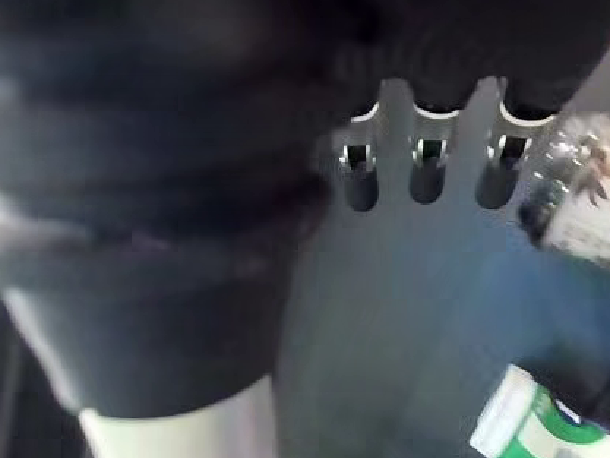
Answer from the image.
| the spot at pixel (550, 113) camera depth | 0.12 m |
| closer one (the spot at pixel (455, 70), the spot at pixel (465, 350)) | The spot at pixel (455, 70) |
| far object the spot at pixel (158, 174) vs the spot at pixel (448, 300) | The spot at pixel (448, 300) |
| the spot at pixel (268, 259) camera distance | 0.06 m |
| true distance the spot at pixel (455, 70) to the spot at pixel (73, 300) | 0.07 m |
| viewer distance to the spot at pixel (73, 300) | 0.06 m |
